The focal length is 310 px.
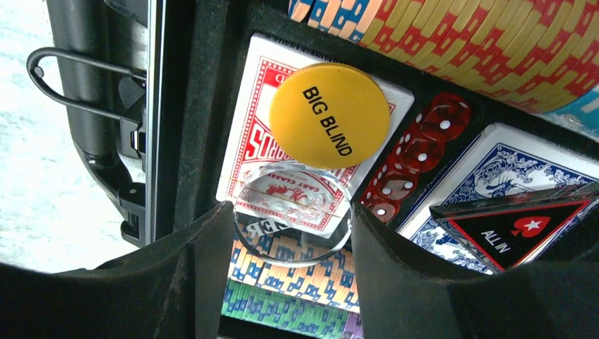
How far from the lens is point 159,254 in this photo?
0.262ft

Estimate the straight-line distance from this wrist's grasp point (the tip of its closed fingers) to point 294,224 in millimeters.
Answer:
15

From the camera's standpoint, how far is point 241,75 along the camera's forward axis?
117mm

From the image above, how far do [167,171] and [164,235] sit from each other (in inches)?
1.77

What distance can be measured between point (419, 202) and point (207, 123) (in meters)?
0.11

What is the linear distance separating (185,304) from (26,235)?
0.858ft

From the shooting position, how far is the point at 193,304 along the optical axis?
0.09 m

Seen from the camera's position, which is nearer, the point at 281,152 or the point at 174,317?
the point at 174,317

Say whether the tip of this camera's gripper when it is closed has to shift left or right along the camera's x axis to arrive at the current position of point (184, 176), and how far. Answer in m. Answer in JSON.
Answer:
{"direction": "left", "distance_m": 0.047}

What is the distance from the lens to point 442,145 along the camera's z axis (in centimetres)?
13.3

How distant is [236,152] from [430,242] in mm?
115

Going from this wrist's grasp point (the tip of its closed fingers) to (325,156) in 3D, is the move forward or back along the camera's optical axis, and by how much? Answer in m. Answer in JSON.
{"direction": "back", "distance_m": 0.020}

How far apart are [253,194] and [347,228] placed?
0.163ft

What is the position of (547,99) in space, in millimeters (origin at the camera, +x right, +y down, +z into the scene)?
(76, -21, 96)

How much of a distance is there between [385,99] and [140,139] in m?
0.09

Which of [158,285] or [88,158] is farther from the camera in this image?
[88,158]

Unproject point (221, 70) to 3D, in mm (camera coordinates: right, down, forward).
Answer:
(-29, -34, 107)

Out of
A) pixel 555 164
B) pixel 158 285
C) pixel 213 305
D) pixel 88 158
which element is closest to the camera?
pixel 158 285

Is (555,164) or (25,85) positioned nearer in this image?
(555,164)

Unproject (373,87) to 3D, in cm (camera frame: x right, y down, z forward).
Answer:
(2.5, -2.9, 11.1)

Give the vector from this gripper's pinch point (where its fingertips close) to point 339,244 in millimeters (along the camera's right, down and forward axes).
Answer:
(24, 21, 11)

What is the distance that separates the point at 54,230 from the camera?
243 mm

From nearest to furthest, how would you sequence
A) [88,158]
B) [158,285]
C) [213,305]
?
[158,285]
[213,305]
[88,158]

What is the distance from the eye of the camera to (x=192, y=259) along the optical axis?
85 millimetres

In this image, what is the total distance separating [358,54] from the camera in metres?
0.11

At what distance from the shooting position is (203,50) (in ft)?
0.32

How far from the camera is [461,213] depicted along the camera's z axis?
14.4 cm
